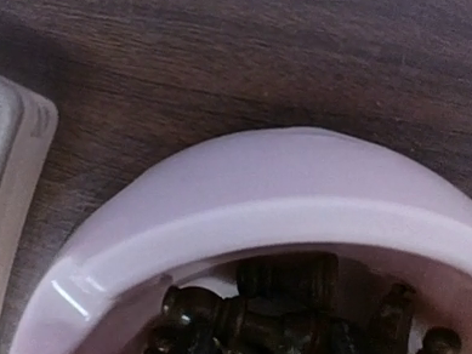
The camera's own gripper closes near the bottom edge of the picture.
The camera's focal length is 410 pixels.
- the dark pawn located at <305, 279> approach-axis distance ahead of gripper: 0.7 cm
